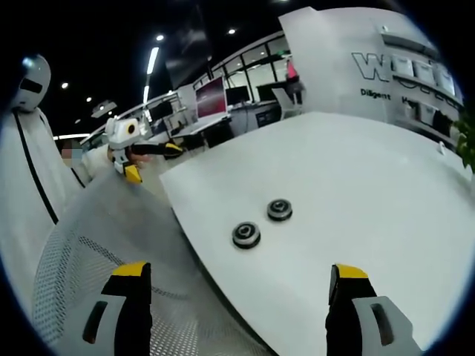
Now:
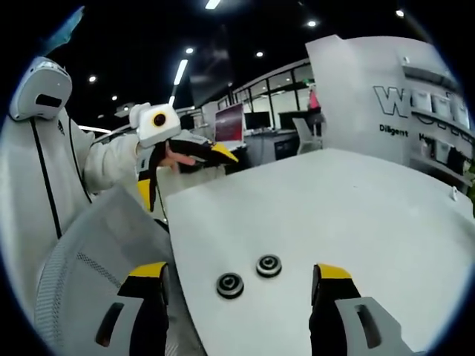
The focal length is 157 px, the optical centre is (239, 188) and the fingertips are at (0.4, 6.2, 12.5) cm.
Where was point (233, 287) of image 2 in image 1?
[250, 235]
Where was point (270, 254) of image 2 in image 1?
[280, 199]
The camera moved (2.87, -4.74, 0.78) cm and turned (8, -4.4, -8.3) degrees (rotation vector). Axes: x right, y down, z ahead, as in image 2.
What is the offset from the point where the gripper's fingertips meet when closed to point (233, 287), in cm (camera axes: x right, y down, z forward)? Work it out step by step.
Match in image 1: (250, 235)
Lens distortion: too large to triangulate
Depth by eye: about 20.1 cm
Right of the camera: about -0.8 cm
Down from the camera: about 14.8 cm
From the fingertips = (right, down, depth) - fingertips = (-0.8, 14.8, 20.1) - (0.4, 6.2, 12.5) = (-1.2, 8.6, 7.6) cm
Between the fingers? no
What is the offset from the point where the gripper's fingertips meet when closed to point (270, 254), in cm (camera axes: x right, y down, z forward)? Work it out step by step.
Match in image 1: (280, 199)
Lens distortion: too large to triangulate
Depth by eye: about 25.0 cm
Right of the camera: about 5.3 cm
Down from the camera: about 11.4 cm
From the fingertips = (right, down, depth) - fingertips = (5.3, 11.4, 25.0) - (0.4, 6.2, 12.5) = (4.9, 5.2, 12.5) cm
Between the fingers? no
